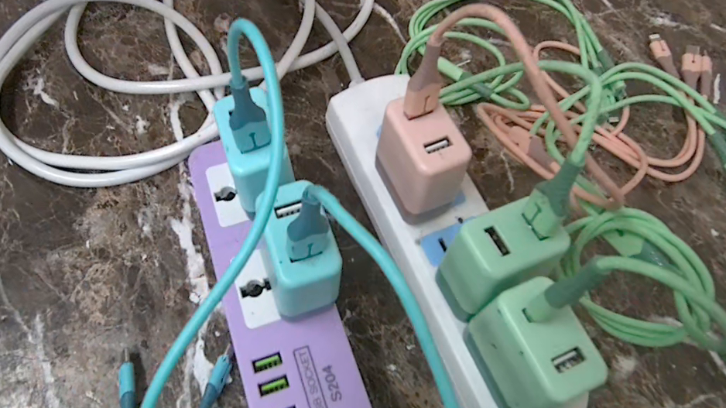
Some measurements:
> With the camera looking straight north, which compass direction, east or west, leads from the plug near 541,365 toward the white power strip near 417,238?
West
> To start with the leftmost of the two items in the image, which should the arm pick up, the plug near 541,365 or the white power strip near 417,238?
The white power strip
